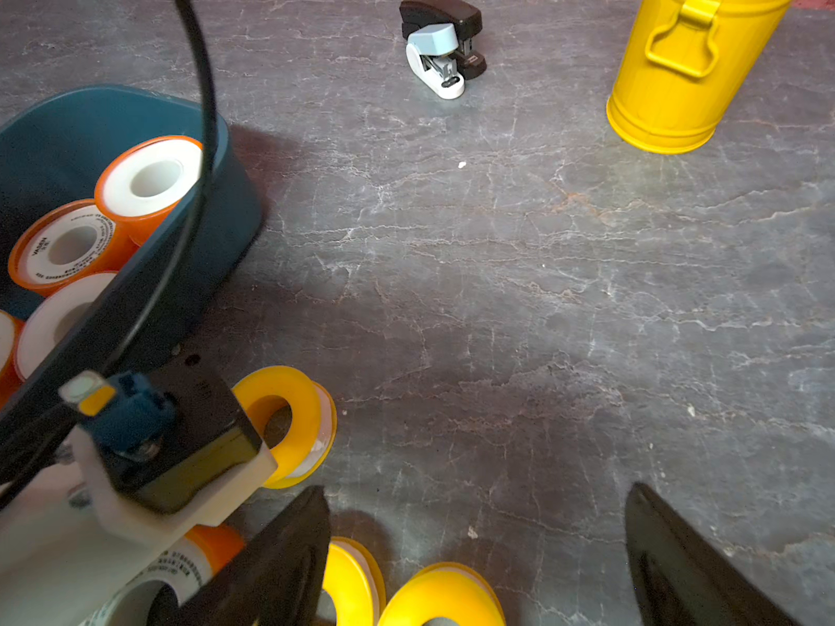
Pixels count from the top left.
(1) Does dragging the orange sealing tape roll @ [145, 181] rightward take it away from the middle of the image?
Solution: no
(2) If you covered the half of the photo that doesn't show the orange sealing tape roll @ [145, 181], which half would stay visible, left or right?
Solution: left
